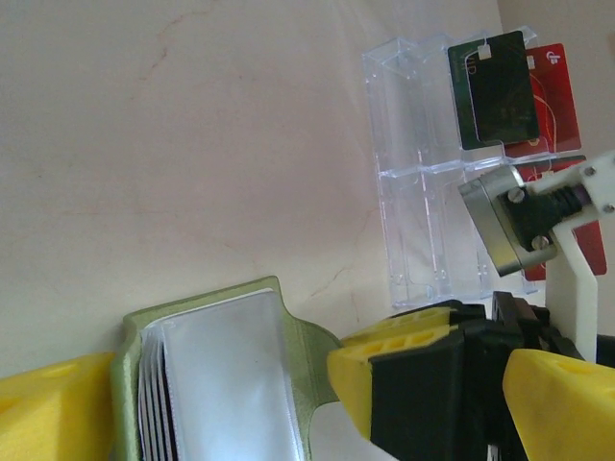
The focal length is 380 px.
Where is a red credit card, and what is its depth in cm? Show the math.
Pixel: (550, 77)
Opposite edges: (527, 50), (544, 151)
Size in pixels = √((544 - 527)² + (151 - 50)²) = 102 px
True size ≈ 7.9 cm
Depth = focal length · true size / size in pixels = 380 · 7.9 / 102 = 29.4 cm
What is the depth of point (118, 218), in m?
0.16
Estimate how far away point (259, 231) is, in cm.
20.5
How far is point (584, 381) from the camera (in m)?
0.07
